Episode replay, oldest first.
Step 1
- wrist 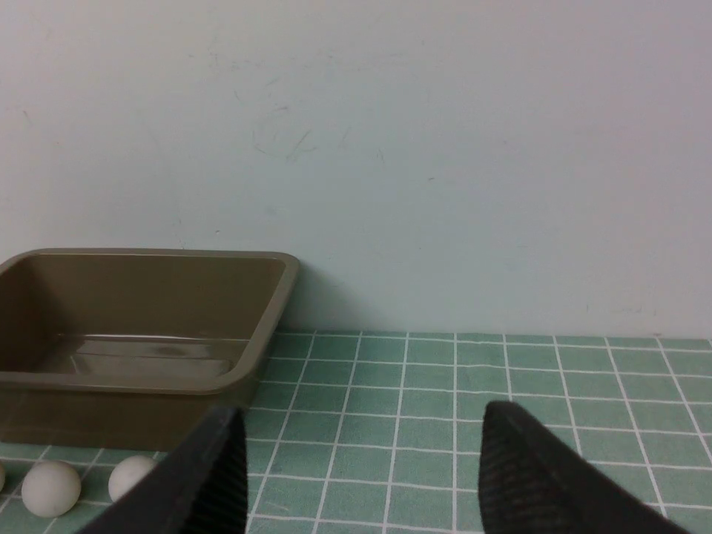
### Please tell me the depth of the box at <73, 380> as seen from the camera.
~50.7 cm

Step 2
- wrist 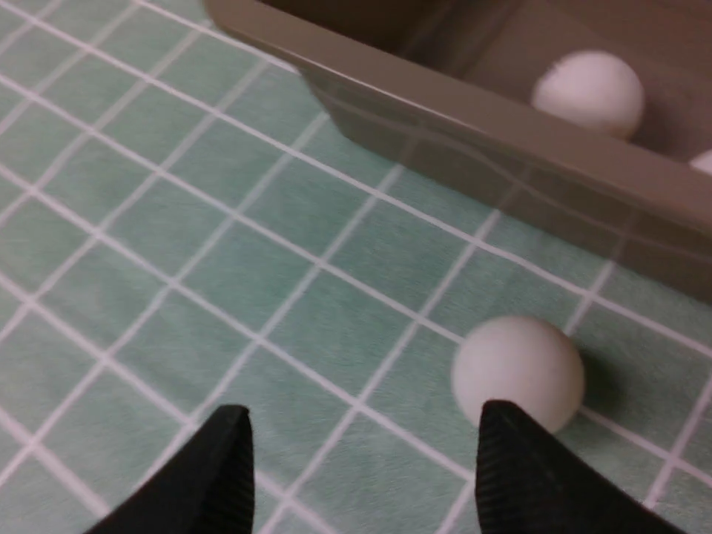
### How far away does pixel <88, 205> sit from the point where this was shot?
~33.8 cm

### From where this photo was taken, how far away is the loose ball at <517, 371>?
~20.8 cm

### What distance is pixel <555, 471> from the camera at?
~8.9 cm

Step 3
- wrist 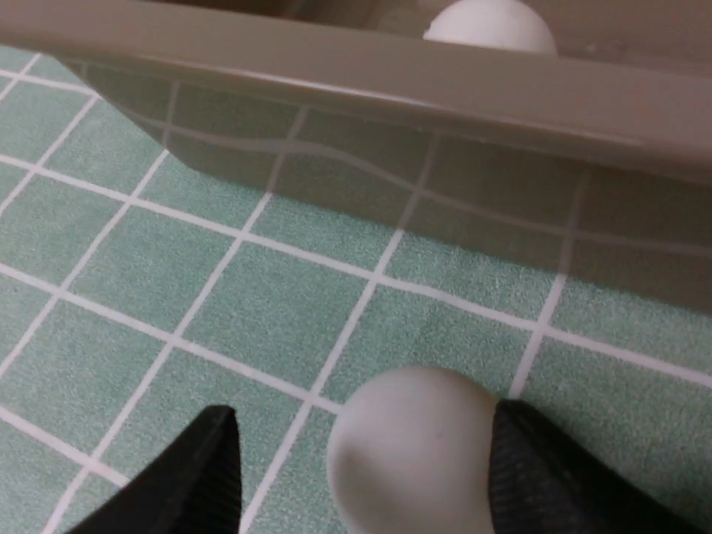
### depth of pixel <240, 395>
~20.0 cm

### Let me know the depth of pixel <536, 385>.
~17.9 cm

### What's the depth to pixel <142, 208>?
~25.9 cm

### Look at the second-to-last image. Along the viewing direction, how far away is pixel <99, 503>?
~25.7 cm

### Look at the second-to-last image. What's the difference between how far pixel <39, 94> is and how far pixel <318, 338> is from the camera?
~10.2 cm

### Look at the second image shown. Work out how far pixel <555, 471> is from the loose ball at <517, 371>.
~12.1 cm

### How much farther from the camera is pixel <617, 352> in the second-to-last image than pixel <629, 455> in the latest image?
9.2 cm

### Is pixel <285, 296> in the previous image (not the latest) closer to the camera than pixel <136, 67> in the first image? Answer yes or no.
Yes

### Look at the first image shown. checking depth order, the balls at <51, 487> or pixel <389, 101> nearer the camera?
The balls at <51, 487>

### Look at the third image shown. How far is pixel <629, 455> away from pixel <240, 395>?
~10.7 cm

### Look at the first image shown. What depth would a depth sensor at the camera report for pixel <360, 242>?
~66.3 cm

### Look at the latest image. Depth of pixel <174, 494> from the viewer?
~8.5 cm

